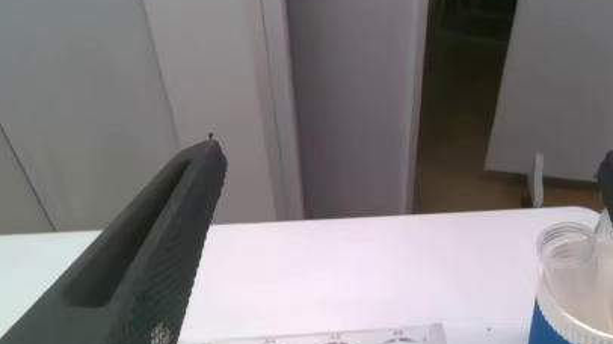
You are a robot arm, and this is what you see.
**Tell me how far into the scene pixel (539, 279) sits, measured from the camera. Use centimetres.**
27.5

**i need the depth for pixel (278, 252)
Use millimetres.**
422

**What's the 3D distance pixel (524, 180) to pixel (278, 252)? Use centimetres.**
136.5

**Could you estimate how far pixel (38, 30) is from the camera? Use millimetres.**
1106

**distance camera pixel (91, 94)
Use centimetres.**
119.5

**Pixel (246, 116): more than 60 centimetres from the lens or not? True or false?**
True.

